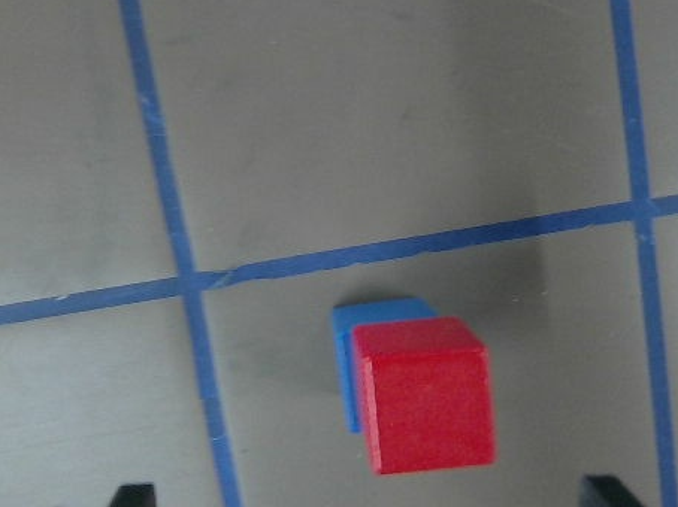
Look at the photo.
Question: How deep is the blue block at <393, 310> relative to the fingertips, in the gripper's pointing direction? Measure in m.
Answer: approximately 0.176 metres

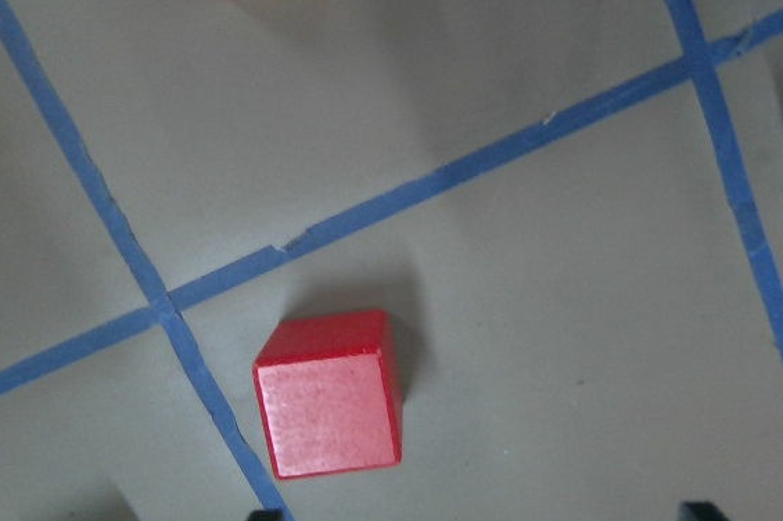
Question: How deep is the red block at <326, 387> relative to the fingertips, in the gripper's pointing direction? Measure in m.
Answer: approximately 0.077 metres

